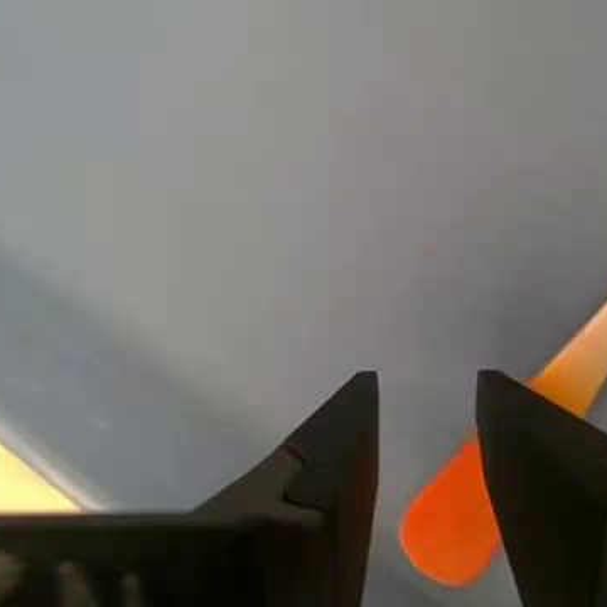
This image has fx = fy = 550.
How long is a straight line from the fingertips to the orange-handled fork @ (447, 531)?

About 30 millimetres.

